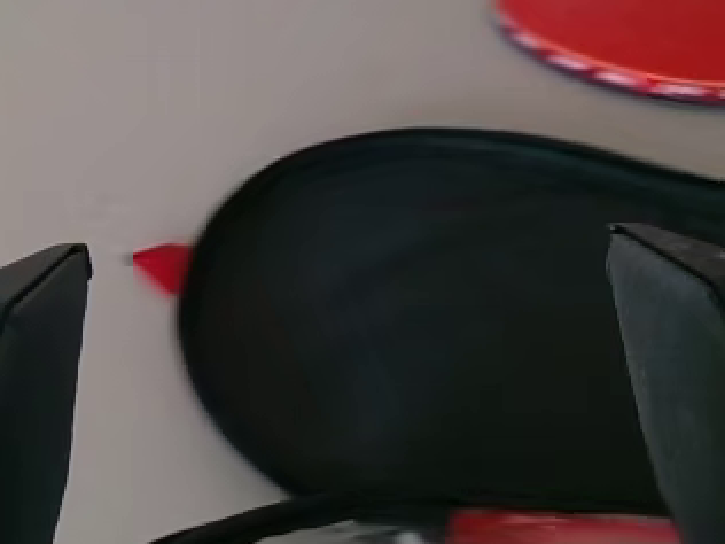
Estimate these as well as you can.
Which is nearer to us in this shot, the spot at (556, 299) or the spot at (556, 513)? spot at (556, 513)
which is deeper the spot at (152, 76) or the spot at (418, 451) spot at (152, 76)
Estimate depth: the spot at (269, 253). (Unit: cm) 33.6
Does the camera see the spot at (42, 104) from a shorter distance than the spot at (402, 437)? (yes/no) No.
